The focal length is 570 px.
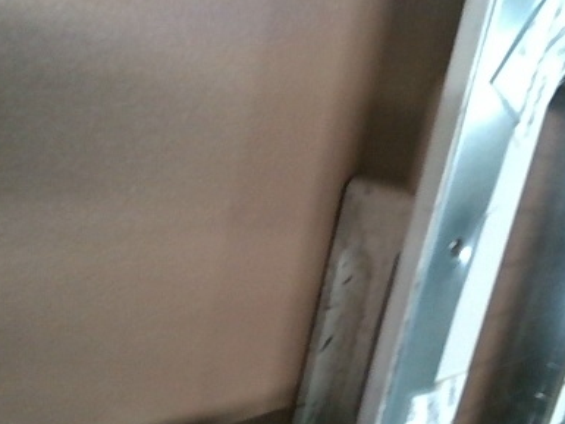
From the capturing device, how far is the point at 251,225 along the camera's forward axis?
138mm

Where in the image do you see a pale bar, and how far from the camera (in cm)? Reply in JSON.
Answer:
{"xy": [355, 302], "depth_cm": 15.1}

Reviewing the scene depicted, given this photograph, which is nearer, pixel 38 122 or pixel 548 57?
pixel 38 122

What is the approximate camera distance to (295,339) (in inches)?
6.30

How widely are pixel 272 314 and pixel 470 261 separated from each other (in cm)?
5.4

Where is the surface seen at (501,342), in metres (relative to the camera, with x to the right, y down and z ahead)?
(0.104, 0.062, 0.257)

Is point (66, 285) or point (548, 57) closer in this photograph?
point (66, 285)

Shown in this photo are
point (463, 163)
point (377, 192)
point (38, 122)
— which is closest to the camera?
point (38, 122)

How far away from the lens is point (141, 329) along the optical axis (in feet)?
0.41

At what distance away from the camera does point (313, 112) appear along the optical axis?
0.466ft

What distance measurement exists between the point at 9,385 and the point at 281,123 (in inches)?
3.09

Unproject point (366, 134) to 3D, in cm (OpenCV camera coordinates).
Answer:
(2.3, -2.1, 15.7)

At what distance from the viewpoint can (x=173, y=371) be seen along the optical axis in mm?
134

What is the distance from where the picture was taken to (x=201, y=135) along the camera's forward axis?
12.3cm

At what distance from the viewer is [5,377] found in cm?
10.8

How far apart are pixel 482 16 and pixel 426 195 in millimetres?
40

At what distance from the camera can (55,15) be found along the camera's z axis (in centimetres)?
9.9
